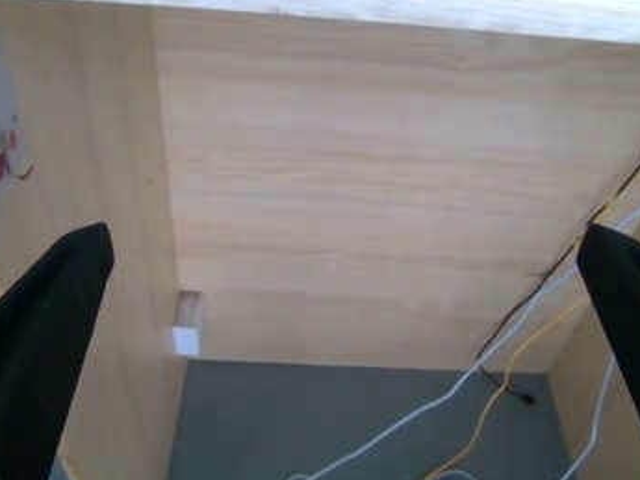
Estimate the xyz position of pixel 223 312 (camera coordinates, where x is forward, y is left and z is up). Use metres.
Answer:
(1.095, 0.166, -0.129)

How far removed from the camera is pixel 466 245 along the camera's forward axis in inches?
39.49

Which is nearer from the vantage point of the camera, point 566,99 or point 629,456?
point 566,99

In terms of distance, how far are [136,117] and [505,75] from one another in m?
0.45

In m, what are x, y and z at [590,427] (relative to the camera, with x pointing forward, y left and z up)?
(1.075, -0.461, -0.321)

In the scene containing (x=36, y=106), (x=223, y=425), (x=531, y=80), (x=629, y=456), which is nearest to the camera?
(x=36, y=106)

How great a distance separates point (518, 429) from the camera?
115.2 centimetres

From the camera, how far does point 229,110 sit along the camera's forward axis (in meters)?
0.82

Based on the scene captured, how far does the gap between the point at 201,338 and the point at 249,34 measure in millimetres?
514

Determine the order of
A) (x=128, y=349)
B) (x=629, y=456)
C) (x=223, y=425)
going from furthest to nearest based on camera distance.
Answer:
(x=223, y=425) → (x=629, y=456) → (x=128, y=349)

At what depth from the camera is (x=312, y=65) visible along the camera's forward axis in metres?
0.78

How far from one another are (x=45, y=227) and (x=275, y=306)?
67.7cm

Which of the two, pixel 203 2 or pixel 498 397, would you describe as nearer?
pixel 203 2

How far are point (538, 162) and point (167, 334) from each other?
0.60 m

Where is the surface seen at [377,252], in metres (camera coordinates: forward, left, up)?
(1.007, -0.092, -0.024)

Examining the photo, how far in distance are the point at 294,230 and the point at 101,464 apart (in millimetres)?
463

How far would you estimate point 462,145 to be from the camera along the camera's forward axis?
87.3 cm

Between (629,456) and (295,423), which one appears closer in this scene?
(629,456)

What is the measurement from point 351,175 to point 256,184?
0.441ft

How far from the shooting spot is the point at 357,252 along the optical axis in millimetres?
1005

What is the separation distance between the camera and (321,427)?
1115 millimetres

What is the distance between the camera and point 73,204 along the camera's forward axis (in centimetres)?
48.6

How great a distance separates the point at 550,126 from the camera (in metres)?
0.86
